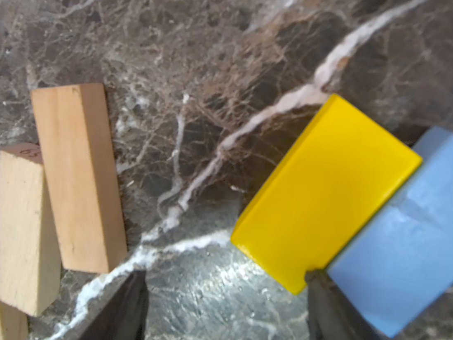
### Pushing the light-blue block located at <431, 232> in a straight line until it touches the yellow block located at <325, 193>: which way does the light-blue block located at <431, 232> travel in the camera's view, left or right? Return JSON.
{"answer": "left"}

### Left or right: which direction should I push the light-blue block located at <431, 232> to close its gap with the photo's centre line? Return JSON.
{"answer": "left"}

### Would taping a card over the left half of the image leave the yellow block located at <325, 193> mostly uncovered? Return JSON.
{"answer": "yes"}

